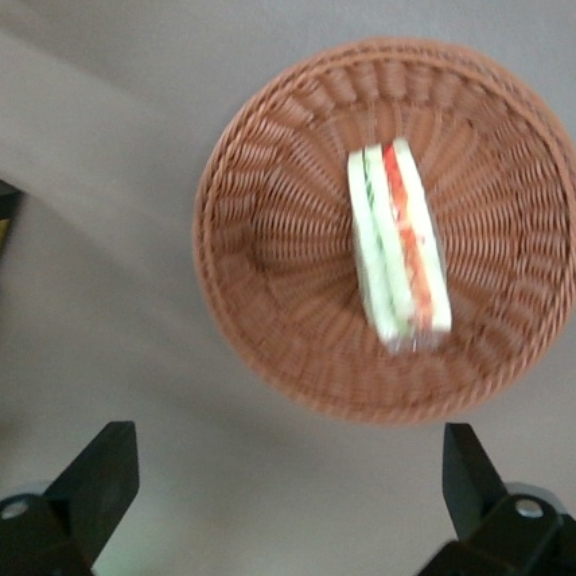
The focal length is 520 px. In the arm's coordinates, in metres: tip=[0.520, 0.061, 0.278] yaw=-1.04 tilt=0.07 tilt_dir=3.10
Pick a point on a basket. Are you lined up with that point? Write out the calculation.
Basket: pixel (303, 236)
Going straight down, the gripper lands at: (329, 252)
Gap right in the image ≈ -0.021 m
Gap up in the image ≈ 0.014 m
Image right, in the arm's axes = (cos(yaw), sin(yaw)) = (cos(-1.04), sin(-1.04)) = (0.506, -0.862)
Image up, in the arm's axes = (-sin(yaw), cos(yaw)) = (0.862, 0.506)
Move = gap right · image right + gap up · image up = -0.021 · (0.506, -0.862) + 0.014 · (0.862, 0.506) = (0.001, 0.025) m
New position = tip + move = (0.520, 0.061) + (0.001, 0.025) = (0.521, 0.086) m
Length of the move = √(0.001² + 0.025²) = 0.025 m
Lined up (within 0.02 m)? 0.025 ≥ 0.02, so no
